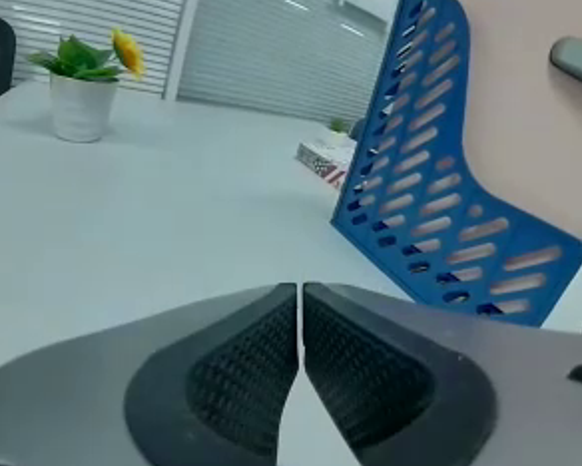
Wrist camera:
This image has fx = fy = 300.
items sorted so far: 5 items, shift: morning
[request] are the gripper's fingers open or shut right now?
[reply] shut, tips together
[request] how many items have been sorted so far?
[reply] 5 items have been sorted so far.
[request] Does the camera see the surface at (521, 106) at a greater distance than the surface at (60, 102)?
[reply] Nope
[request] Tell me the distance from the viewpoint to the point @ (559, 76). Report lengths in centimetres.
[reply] Approximately 15.7 centimeters
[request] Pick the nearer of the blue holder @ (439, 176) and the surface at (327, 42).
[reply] The blue holder @ (439, 176)
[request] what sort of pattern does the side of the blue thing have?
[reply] rows of slanted rounded slots
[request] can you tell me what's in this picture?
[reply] a white table with a potted yellow flower, a blue file holder and a box further back, seen from behind a dark gripper, with blinds in the background.
